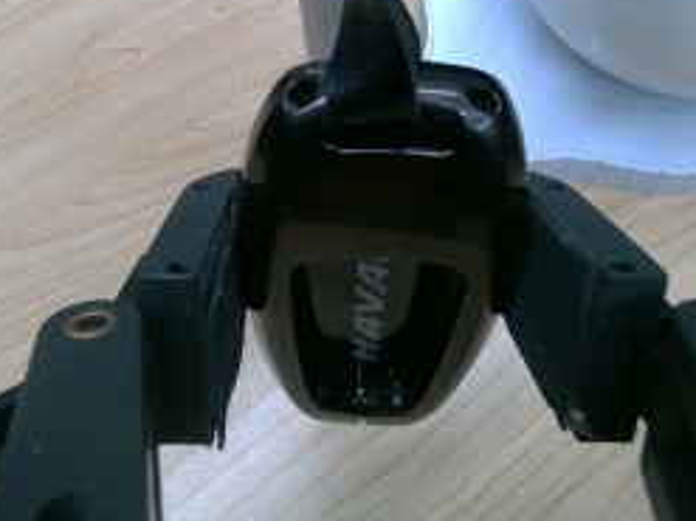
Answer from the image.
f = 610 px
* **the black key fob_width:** 43mm
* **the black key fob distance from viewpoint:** 89mm
